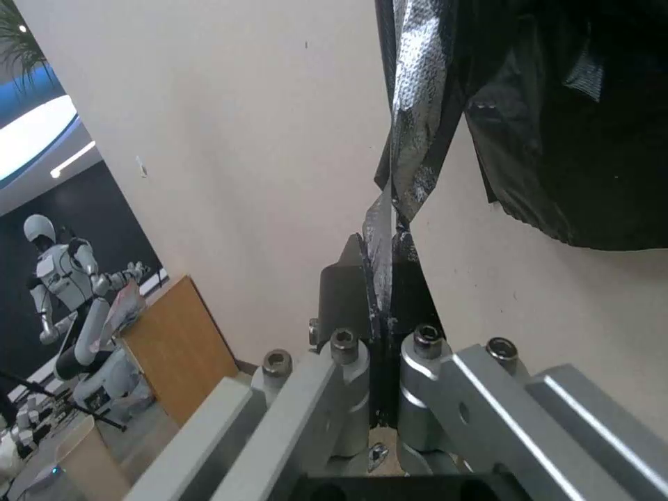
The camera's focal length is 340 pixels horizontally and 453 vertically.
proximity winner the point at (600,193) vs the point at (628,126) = The point at (628,126)
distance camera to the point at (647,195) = 258 mm
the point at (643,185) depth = 256 mm
